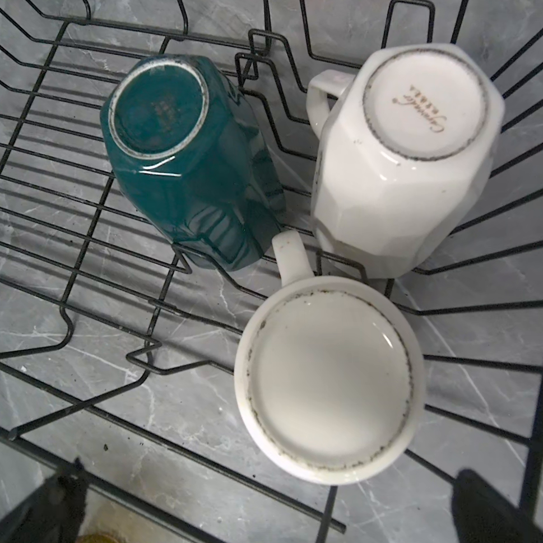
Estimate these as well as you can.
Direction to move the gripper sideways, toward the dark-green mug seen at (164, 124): left.
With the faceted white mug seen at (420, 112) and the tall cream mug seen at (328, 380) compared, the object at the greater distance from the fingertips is the faceted white mug.
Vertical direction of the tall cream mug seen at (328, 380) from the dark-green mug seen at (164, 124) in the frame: down
